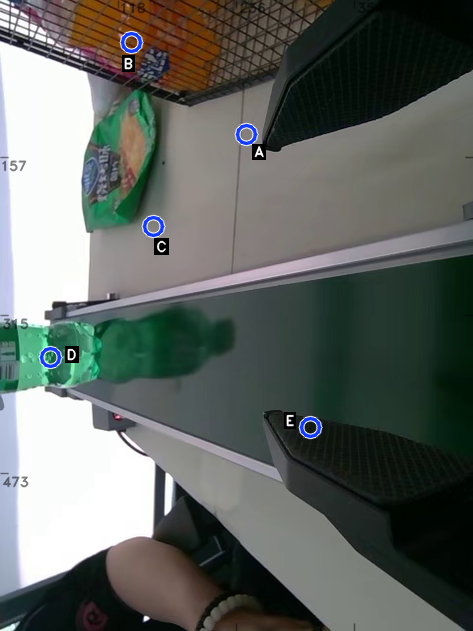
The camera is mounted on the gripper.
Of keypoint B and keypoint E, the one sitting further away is keypoint B.
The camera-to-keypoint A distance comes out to 0.302 m.
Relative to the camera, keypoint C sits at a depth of 0.424 m.
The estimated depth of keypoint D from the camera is 0.350 m.
